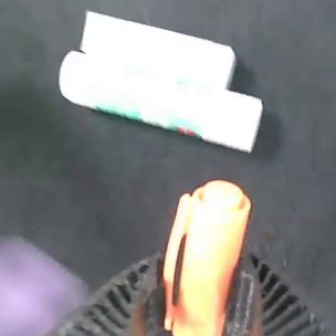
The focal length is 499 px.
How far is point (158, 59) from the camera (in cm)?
22.0
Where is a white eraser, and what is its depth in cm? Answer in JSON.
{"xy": [158, 49], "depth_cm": 22.0}
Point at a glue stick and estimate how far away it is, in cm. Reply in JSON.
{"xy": [158, 112], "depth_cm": 21.8}
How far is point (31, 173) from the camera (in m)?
0.231
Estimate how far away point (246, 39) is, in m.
0.212
